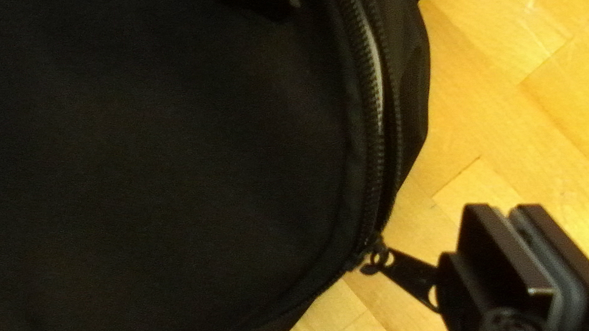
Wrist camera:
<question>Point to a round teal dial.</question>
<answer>I can't see the round teal dial here.</answer>
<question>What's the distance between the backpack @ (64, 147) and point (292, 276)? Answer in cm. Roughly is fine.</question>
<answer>9 cm</answer>
